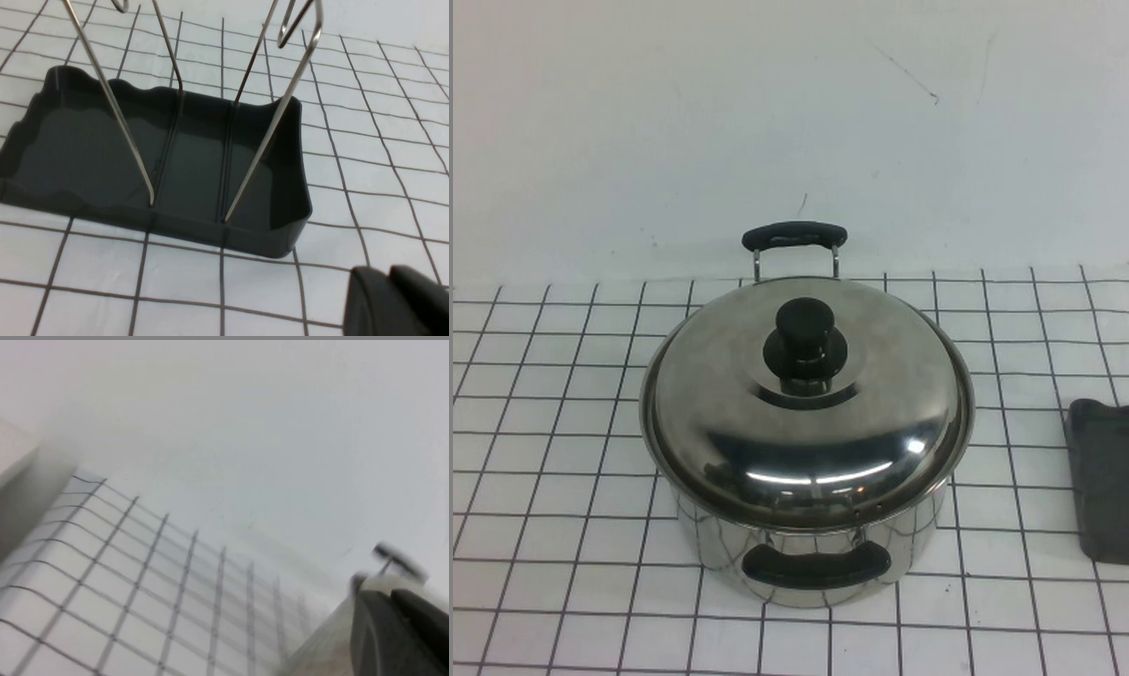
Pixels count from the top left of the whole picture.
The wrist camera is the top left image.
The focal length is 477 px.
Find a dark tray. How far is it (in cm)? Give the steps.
Position in the image: (63, 162)
Endpoints: (6, 139), (305, 180)
Size in pixels = √((305 - 6)² + (180 - 139)²) = 302 px
Real size ≈ 21.9 cm
Depth = focal length · real size / size in pixels = 477 · 21.9 / 302 = 34.6 cm
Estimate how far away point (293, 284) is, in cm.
31.3
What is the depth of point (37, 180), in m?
0.338
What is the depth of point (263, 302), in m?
0.300
